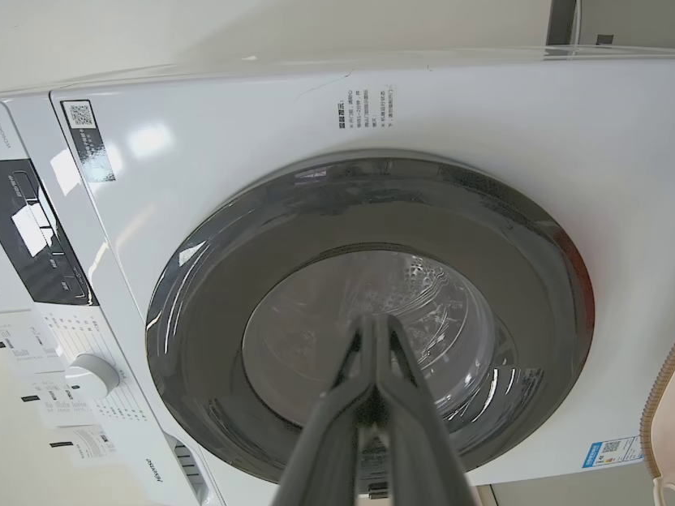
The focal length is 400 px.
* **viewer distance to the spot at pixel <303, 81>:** 31.4 centimetres
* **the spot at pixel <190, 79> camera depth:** 32.2 centimetres
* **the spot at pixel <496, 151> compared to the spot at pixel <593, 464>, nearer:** The spot at pixel <496, 151>
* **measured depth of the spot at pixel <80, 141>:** 33.7 centimetres
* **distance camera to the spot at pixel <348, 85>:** 31.3 centimetres
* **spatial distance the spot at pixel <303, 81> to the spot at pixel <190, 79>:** 9.0 centimetres
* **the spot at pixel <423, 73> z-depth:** 30.6 centimetres
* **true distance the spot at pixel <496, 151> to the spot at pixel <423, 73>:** 9.1 centimetres
